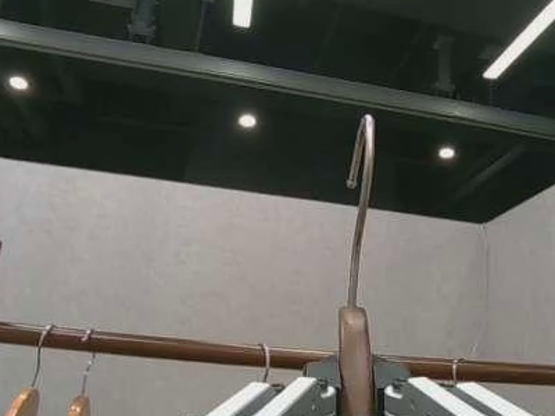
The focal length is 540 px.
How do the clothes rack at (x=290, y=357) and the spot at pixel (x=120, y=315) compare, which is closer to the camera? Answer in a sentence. The clothes rack at (x=290, y=357) sits closer.
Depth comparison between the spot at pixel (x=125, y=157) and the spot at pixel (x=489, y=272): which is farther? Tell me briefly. the spot at pixel (x=125, y=157)
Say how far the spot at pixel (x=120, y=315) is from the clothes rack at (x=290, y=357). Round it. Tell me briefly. About 1.9 meters apart.
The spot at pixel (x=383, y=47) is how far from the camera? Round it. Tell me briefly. 4.5 meters.
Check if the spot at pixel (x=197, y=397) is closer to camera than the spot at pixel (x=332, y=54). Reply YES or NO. YES.
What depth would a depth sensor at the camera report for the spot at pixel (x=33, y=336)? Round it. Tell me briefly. Roughly 0.6 meters from the viewpoint.
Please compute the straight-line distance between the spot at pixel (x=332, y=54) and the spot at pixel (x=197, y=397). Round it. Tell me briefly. About 3.4 meters, straight-line.
